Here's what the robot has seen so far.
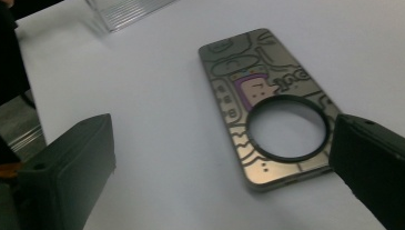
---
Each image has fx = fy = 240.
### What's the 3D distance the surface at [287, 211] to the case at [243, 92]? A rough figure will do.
approximately 95 mm

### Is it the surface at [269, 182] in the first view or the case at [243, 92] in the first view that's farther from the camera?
the case at [243, 92] in the first view

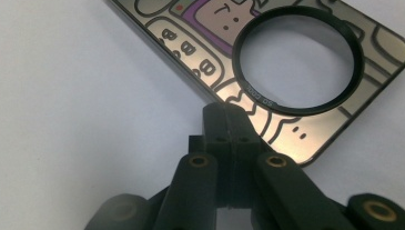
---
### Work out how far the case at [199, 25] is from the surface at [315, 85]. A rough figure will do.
approximately 59 mm

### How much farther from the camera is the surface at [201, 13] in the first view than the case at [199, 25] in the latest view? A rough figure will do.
213 mm

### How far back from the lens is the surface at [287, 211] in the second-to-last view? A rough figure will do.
approximately 142 mm

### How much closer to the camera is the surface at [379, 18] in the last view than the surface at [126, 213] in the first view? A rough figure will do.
37 mm

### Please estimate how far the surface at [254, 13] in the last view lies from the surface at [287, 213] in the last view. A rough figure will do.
approximately 88 mm

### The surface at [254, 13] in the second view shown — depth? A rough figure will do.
approximately 108 mm

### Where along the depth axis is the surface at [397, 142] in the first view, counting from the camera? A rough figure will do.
approximately 72 mm

